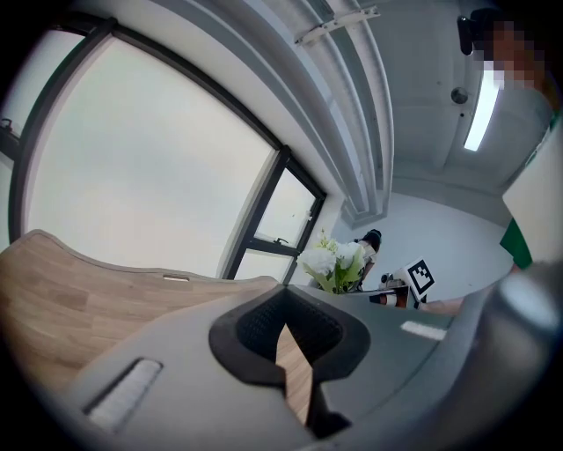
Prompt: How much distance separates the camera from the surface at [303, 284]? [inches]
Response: 60.3

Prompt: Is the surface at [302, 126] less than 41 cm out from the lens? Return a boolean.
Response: false

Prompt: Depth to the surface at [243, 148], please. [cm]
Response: 90.6

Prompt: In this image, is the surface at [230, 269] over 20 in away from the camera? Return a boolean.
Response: true

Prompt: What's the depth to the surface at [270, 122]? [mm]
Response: 841

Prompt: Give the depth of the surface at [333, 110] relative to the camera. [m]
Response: 0.744

